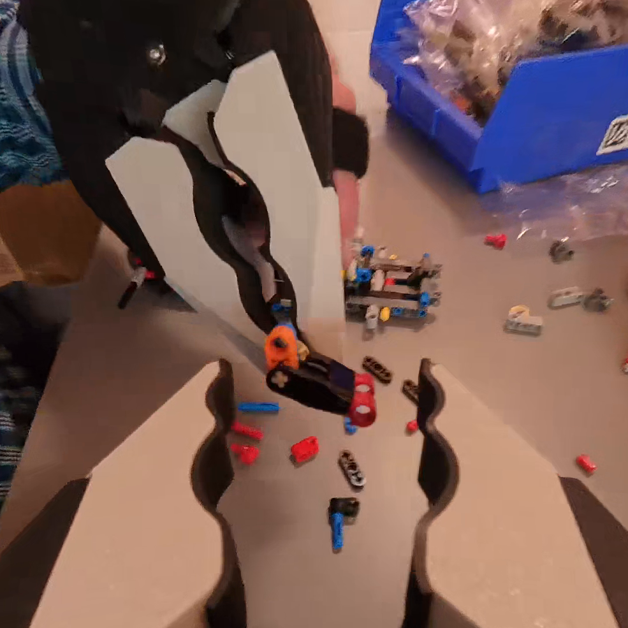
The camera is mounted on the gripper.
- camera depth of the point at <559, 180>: 0.468 m.
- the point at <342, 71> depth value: 0.659 m.
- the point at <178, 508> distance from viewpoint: 0.080 m.
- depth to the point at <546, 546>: 0.072 m.
